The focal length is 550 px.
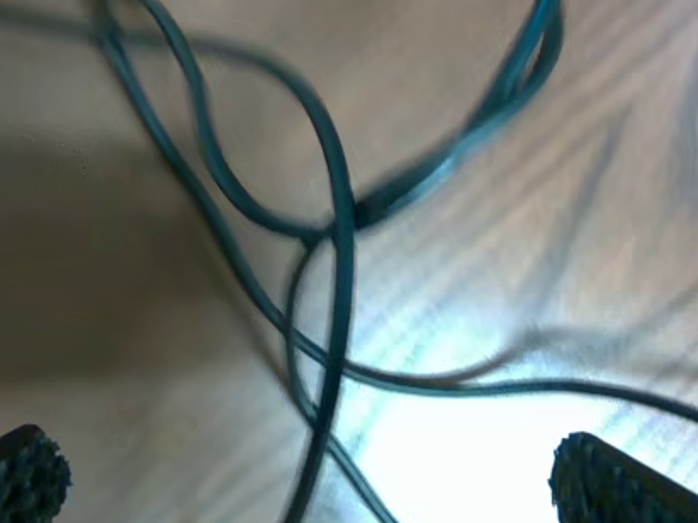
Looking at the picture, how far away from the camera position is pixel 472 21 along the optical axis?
210 mm

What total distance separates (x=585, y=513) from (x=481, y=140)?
0.146 meters

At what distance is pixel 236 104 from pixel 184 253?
0.054m

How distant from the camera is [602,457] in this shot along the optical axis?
0.084m

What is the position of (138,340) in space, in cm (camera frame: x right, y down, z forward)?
(-6.9, 2.6, 17.6)

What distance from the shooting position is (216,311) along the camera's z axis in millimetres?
182

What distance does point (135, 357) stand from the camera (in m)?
0.175

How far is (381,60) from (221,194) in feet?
0.247

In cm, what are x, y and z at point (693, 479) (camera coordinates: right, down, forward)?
(13.5, 8.6, 22.3)

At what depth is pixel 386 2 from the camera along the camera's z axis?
7.94 inches

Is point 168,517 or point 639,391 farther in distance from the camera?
point 639,391

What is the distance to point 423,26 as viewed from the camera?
0.205 meters

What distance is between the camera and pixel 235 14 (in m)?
0.189

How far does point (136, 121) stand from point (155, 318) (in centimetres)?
6.6

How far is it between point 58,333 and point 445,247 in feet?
0.443

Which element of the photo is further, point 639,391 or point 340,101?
point 639,391

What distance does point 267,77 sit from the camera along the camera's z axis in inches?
7.48

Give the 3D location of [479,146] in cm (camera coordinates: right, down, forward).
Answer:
(4.8, -4.2, 20.8)

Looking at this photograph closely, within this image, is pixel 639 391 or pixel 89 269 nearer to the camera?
pixel 89 269

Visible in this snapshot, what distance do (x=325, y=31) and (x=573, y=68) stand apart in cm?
9.7

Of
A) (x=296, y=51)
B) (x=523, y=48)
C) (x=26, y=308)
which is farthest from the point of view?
(x=523, y=48)

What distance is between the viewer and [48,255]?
0.558 ft

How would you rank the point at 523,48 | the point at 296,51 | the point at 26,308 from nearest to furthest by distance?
the point at 26,308, the point at 296,51, the point at 523,48
